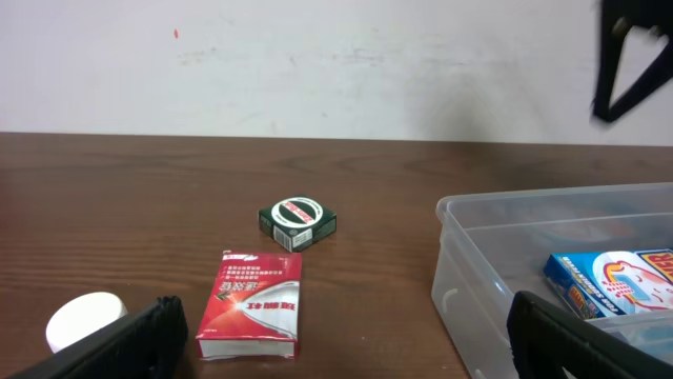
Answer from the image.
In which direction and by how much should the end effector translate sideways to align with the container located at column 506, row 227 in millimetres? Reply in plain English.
152 mm to the right, more or less.

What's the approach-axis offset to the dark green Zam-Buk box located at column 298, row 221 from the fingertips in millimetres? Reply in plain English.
About 240 mm, forward only.

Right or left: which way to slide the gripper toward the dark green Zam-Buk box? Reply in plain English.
Looks like left.

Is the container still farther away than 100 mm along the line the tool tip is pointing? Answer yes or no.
Yes

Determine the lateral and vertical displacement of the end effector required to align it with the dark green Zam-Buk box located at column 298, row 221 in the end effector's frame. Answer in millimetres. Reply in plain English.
Move the gripper 44 mm to the left and 117 mm down.

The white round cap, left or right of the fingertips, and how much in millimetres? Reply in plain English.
Probably 118 mm to the left.

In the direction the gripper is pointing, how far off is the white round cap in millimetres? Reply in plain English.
51 mm or so.

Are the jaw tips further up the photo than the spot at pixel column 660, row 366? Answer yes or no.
Yes.

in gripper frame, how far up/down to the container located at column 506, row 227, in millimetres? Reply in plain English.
The gripper's vertical error to the container located at column 506, row 227, expressed in its own frame, is 95 mm down.

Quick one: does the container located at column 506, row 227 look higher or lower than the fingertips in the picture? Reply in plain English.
The container located at column 506, row 227 is higher in the picture.

